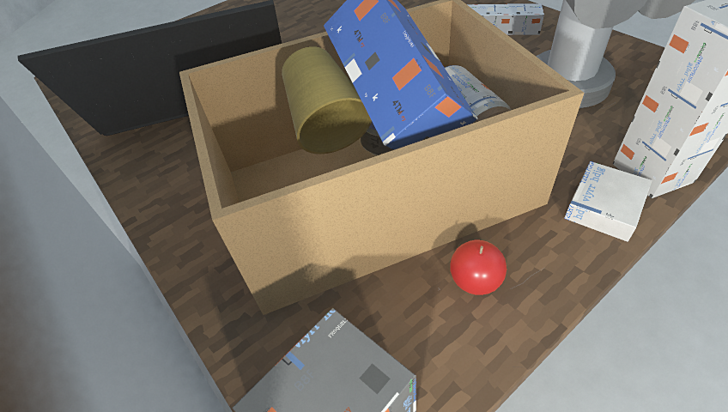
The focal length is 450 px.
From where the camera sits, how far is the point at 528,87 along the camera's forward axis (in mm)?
517

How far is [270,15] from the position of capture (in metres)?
0.620

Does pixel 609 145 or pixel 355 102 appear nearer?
pixel 355 102

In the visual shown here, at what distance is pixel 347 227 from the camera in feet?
1.498

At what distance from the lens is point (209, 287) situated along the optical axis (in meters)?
0.539

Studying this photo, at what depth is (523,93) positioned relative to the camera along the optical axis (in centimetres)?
53.1

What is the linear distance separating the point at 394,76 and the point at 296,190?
6.17 inches

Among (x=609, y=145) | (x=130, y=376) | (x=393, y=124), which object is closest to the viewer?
(x=393, y=124)

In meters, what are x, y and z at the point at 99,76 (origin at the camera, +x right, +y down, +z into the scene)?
(-0.371, -0.181, 0.626)

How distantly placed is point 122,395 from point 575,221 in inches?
20.97

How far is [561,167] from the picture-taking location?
2.030 feet

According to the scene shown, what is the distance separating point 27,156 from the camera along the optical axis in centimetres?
76.1

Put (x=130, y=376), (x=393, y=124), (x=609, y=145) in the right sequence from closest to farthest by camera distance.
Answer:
(x=393, y=124) → (x=130, y=376) → (x=609, y=145)

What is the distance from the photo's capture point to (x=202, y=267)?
1.835 feet

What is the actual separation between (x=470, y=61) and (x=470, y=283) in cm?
32.0

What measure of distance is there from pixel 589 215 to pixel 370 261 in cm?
26.8

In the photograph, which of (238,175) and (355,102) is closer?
(355,102)

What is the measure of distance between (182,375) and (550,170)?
2.340 feet

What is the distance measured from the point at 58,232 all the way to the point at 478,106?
1.904ft

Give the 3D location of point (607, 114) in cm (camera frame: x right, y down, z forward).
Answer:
(37.2, -14.0, 68.4)

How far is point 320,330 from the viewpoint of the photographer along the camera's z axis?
1.265 ft

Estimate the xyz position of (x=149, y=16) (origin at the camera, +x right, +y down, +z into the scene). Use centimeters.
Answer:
(-120.4, -106.4, 251.4)

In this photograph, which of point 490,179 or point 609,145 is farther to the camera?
point 609,145
